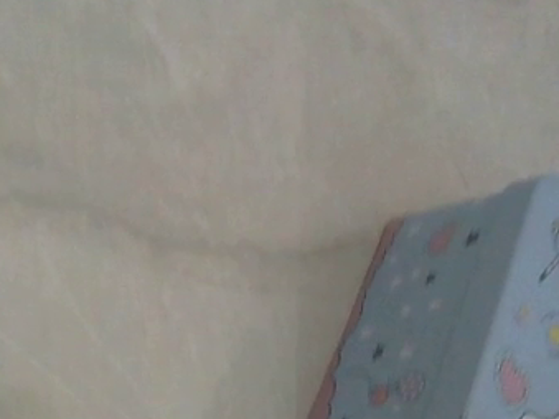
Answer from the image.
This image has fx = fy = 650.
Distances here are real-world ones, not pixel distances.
### Please estimate how far the point at (432, 5) lies from the point at (142, 30).
Around 6.4 in

### Please estimate how far the point at (139, 258) lies from the point at (65, 378).
Around 1.9 in

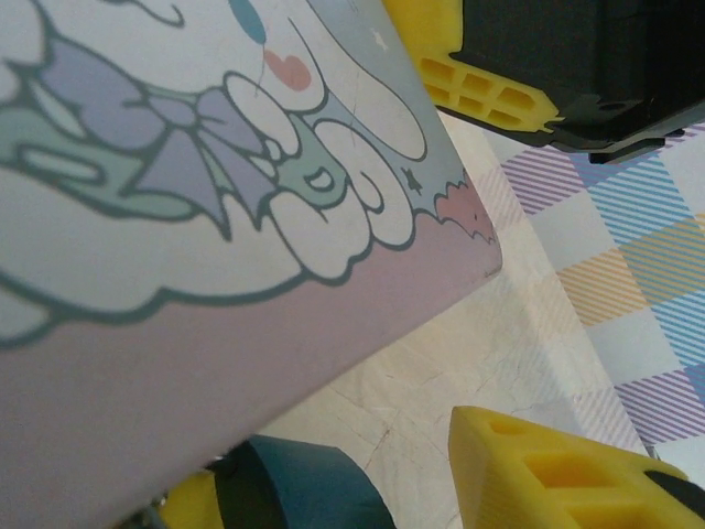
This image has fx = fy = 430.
### Please estimate how far the point at (574, 482) lies from the point at (672, 112).
Around 3.4 in

### Please estimate how far the point at (635, 368) lies from the point at (661, 337).
Around 2.1 in

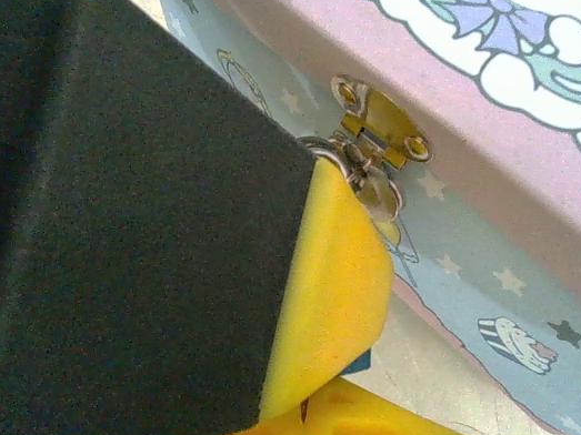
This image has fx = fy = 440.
### Please estimate how far the point at (197, 383) lies from the point at (48, 213).
Around 1.0 in

### Please estimate how far the point at (69, 112) lies from the point at (232, 192).
Around 0.7 in

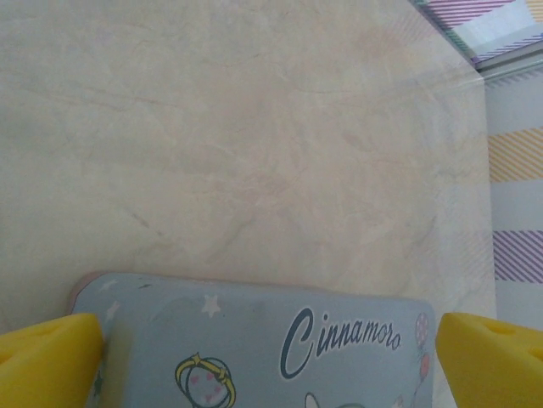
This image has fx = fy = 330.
### Please estimate how far the point at (173, 376) lies from the point at (345, 88).
Around 10.1 in

### Please estimate how far the point at (78, 337) lies from the point at (415, 130).
Around 14.7 in

